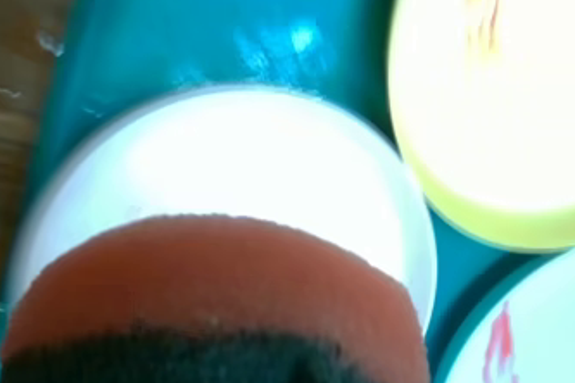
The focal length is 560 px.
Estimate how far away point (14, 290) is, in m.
0.23
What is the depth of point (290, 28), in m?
0.23
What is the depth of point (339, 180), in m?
0.24
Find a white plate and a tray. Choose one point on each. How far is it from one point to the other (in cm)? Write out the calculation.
White plate: pixel (246, 150), depth ~ 23.4 cm
Tray: pixel (180, 28), depth ~ 22.4 cm
Offset across the image ~ 5.4 cm
Depth offset = 23.4 - 22.4 = 1.0 cm
Distance = sqrt(offset across the image**2 + depth offset**2) = sqrt(5.4**2 + 1.0**2) = 5.5 cm
